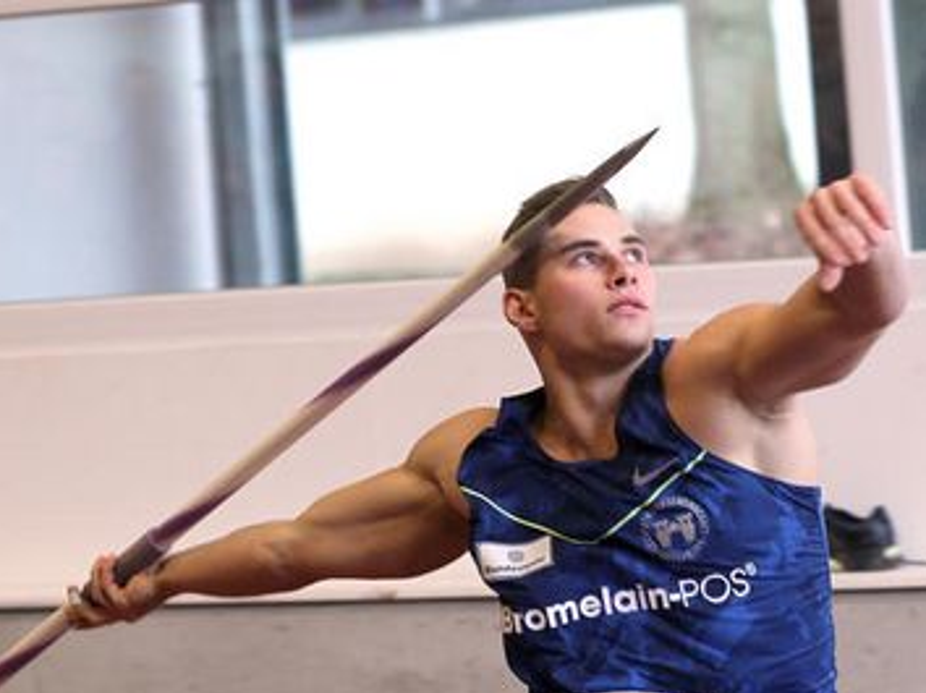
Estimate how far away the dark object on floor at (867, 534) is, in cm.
976.6
